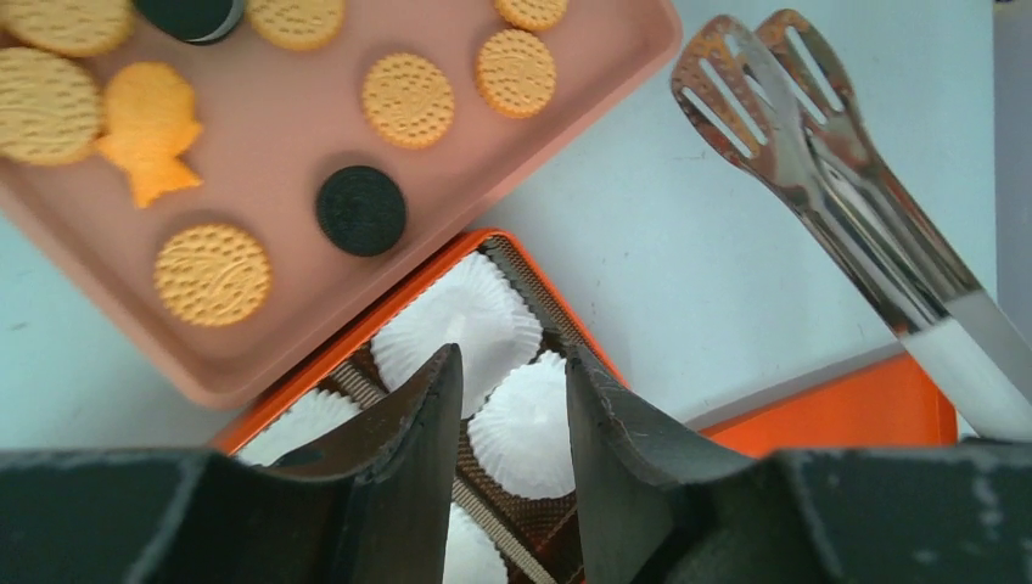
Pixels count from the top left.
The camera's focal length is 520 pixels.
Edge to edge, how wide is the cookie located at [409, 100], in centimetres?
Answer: 5cm
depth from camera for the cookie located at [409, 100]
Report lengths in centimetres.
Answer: 27cm
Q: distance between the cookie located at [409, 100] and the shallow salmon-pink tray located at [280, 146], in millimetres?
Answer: 69mm
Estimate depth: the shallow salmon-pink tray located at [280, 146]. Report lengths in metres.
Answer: 0.26m
